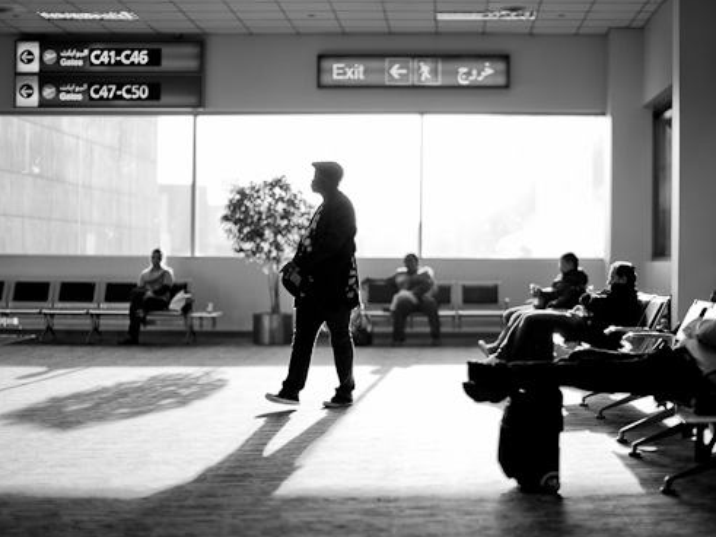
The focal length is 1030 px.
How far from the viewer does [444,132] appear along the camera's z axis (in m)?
14.6

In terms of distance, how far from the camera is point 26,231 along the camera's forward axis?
15099mm

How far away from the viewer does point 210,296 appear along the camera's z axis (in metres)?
14.6

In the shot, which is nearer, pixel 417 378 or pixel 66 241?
pixel 417 378

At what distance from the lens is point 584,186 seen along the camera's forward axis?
47.9 feet

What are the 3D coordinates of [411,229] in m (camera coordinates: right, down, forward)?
(0.77, -0.55, 14.62)

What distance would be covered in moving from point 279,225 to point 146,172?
9.96 feet

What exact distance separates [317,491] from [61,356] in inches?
297

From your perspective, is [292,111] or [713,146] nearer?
[713,146]

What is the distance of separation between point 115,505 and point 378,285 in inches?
388

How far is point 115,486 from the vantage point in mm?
4506

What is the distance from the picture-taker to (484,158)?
48.3 feet

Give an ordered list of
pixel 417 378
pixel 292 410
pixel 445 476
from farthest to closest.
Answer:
pixel 417 378 → pixel 292 410 → pixel 445 476

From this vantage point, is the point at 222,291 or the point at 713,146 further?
the point at 222,291

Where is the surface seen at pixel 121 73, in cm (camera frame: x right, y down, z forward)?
(-323, -266, 1424)

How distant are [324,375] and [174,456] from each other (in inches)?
163

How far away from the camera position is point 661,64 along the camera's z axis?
12100 millimetres

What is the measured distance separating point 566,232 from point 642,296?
23.3 feet

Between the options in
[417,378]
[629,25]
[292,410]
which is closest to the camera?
[292,410]

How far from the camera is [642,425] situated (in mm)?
5716

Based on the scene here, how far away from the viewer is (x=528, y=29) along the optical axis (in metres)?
13.7

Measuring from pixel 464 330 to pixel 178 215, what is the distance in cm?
440

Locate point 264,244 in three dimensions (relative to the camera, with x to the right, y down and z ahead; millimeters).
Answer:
(-1184, -306, 13162)
